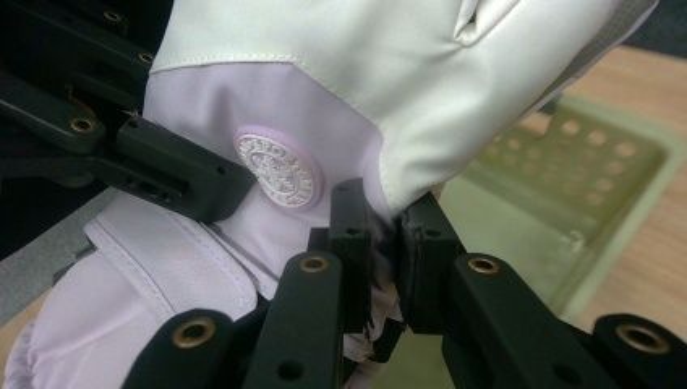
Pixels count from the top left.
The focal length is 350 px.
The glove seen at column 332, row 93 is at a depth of 9 cm.
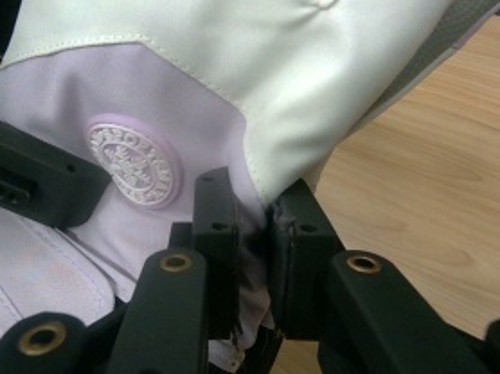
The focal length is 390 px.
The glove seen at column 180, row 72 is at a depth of 9 cm.
